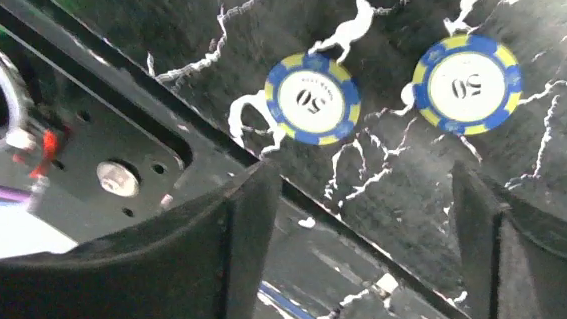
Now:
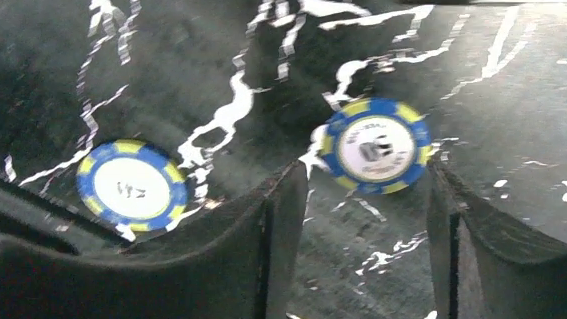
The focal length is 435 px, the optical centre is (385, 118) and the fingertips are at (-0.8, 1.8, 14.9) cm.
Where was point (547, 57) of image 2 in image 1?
out of view
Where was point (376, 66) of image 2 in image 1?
out of view
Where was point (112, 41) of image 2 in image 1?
out of view
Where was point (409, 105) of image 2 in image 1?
[511, 46]
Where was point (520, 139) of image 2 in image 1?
out of view
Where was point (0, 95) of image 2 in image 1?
out of view
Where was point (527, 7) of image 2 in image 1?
out of view
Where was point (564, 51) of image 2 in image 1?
out of view
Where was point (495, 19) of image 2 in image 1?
out of view
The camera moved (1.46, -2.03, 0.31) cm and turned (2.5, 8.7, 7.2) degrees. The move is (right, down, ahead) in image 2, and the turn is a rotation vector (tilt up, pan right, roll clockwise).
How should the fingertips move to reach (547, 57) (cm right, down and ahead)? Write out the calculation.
Match in image 1: out of view, so can't triangulate
Estimated depth ≈ 14.9 cm
Right of the camera = (x - centre x) * depth / focal length = (547 - 385) * 14.9 / 435 = 5.5 cm
Down from the camera = (y - centre y) * depth / focal length = (57 - 118) * 14.9 / 435 = -2.1 cm
Offset = (right, down, depth) - fingertips = (5.5, -2.1, 14.9) - (-0.8, 1.8, 14.9) = (6.3, -3.9, 0.0) cm
Between the fingers? no
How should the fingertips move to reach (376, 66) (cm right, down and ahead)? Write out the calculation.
Match in image 1: out of view, so can't triangulate
Estimated depth ≈ 14.9 cm
Right of the camera = (x - centre x) * depth / focal length = (376 - 385) * 14.9 / 435 = -0.3 cm
Down from the camera = (y - centre y) * depth / focal length = (66 - 118) * 14.9 / 435 = -1.8 cm
Offset = (right, down, depth) - fingertips = (-0.3, -1.8, 14.9) - (-0.8, 1.8, 14.9) = (0.5, -3.6, 0.0) cm
Between the fingers? no
